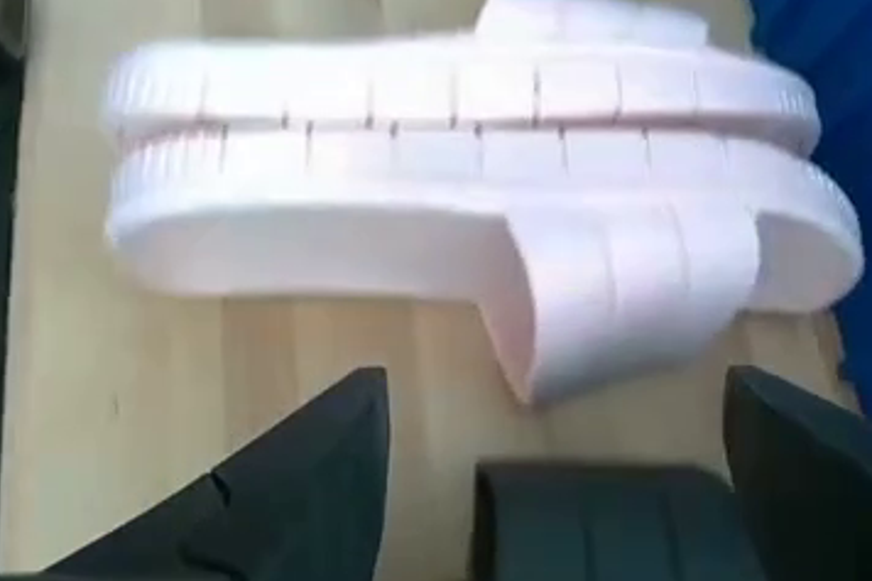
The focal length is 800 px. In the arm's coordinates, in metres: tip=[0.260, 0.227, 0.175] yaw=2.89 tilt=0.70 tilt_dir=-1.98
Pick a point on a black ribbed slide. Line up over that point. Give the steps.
Black ribbed slide: pixel (625, 547)
Going straight down, the gripper lands at: (481, 469)
Offset right in the image ≈ 0.033 m
Offset up in the image ≈ -0.020 m
Image right, in the arm's axes = (cos(yaw), sin(yaw)) = (cos(2.89), sin(2.89)) = (-0.969, 0.249)
Image up, in the arm's axes = (-sin(yaw), cos(yaw)) = (-0.249, -0.969)
Move = offset right * image right + offset up * image up = 0.033 * (-0.969, 0.249) + (-0.020) * (-0.249, -0.969) = (-0.027, 0.028) m
Target = tip + move = (0.260, 0.227) + (-0.027, 0.028) = (0.233, 0.255) m
Length of the move = sqrt((-0.027)^2 + 0.028^2) = 0.039 m
Lined up already (within 0.02 m)? 0.039 >= 0.02, so no
